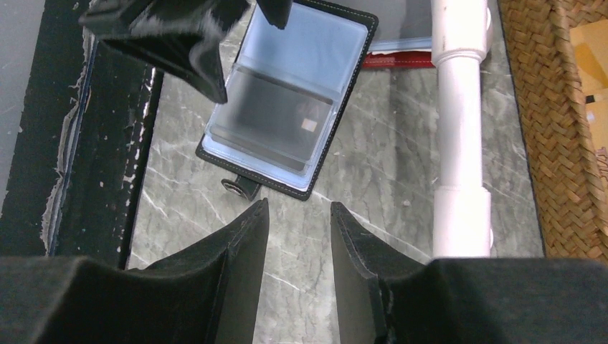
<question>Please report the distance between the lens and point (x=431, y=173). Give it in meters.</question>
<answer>About 0.250 m.</answer>
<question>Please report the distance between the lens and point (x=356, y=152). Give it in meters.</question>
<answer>About 0.256 m.</answer>
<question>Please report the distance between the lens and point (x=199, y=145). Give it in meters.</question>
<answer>About 0.263 m.</answer>
